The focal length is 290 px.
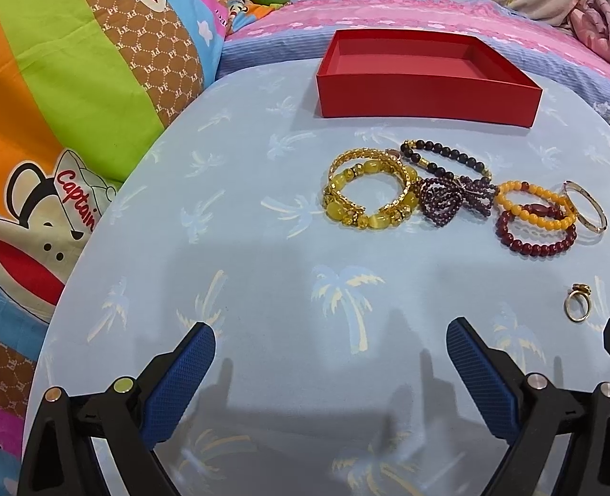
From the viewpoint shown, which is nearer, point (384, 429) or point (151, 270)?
point (384, 429)

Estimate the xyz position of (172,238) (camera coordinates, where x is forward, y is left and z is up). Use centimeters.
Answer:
(21.5, 10.5, 0.7)

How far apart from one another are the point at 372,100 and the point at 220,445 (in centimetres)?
30.3

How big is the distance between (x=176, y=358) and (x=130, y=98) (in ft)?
1.174

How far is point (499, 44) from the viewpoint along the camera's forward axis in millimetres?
363

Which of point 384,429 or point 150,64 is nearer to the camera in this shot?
point 384,429

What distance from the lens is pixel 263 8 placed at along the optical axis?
66.8 cm

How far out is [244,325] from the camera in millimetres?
163

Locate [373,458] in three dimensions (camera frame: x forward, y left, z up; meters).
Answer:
(0.108, -0.030, -0.099)

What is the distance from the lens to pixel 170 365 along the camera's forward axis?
0.082 m

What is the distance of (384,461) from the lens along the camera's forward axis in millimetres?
106

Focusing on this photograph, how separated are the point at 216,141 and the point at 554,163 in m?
0.351

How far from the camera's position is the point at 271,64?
1.464 feet

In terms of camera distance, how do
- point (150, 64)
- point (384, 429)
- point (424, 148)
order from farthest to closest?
point (150, 64)
point (424, 148)
point (384, 429)

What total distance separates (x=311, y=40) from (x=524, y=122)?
0.400 meters

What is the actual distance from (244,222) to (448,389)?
6.75 inches

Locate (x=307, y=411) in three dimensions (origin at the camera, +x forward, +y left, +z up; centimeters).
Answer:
(12.9, 0.0, -8.1)

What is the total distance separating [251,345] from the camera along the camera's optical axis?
15.5 cm

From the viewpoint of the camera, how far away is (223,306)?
0.172m

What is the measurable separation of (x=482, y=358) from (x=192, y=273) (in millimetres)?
177

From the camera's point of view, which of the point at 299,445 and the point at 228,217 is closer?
the point at 299,445

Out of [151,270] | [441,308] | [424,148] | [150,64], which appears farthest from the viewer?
[150,64]

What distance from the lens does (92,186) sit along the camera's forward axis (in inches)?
11.32
